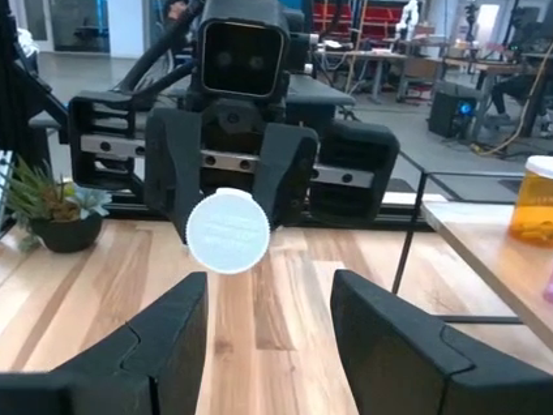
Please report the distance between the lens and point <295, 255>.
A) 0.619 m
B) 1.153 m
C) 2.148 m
A
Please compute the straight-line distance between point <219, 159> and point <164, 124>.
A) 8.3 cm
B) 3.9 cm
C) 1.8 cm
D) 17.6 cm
B
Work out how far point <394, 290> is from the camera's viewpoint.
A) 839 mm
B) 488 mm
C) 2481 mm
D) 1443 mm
B
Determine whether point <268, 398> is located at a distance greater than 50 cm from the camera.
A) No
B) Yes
A
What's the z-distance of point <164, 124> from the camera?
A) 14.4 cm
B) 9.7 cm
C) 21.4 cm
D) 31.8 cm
C
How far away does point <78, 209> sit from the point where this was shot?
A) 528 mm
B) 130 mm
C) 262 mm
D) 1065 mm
A
